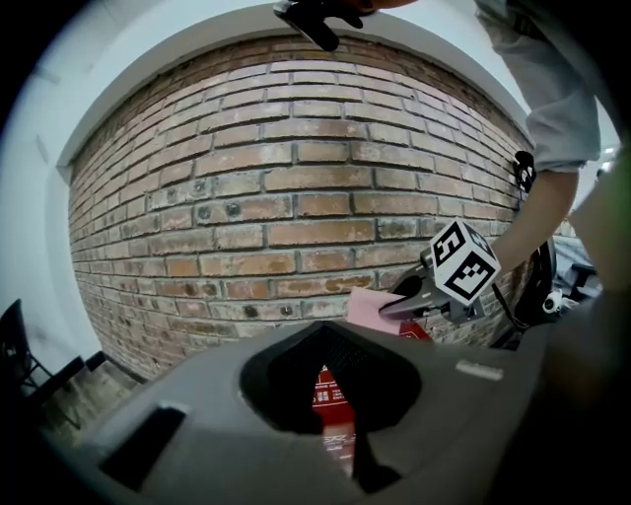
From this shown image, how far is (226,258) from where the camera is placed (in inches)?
12.00

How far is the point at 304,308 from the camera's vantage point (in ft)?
1.099

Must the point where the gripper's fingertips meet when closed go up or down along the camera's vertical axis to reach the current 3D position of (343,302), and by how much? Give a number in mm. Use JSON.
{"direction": "down", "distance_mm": 69}

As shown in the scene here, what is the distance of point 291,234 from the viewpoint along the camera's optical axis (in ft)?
1.010

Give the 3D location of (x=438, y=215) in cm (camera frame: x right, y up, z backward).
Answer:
(31.7, 9.4, -32.5)

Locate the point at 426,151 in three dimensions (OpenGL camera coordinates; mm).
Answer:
(286, 264, -298)

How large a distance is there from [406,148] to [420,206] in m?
0.151

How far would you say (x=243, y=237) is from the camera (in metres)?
0.301

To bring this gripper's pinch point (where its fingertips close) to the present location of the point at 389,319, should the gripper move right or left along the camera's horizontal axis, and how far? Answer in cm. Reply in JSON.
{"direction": "right", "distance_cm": 11.9}

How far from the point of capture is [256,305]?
1.069 ft

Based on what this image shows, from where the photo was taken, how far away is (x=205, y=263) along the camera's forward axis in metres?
0.302

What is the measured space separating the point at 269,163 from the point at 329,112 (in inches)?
7.36

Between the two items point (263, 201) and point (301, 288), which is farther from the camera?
point (301, 288)

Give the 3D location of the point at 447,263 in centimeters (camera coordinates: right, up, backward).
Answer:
(15.2, -1.5, -14.3)

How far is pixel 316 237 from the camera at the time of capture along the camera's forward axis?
0.312 metres

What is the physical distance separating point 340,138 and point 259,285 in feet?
1.240

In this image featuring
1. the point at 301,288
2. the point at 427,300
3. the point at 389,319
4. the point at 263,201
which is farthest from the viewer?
the point at 301,288

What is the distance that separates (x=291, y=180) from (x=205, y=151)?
0.231 meters

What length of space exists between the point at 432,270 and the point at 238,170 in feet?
1.356

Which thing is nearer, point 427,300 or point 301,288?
point 427,300

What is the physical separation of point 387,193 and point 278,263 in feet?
0.956

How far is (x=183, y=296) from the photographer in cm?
31.0

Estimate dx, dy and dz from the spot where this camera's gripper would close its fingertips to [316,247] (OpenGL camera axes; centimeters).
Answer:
(-1.0, 6.2, -20.6)

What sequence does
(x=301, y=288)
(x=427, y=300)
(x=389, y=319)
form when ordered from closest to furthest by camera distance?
(x=427, y=300), (x=389, y=319), (x=301, y=288)

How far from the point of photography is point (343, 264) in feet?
1.068

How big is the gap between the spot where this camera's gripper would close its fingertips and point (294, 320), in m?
0.264

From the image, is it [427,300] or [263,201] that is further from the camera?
[263,201]
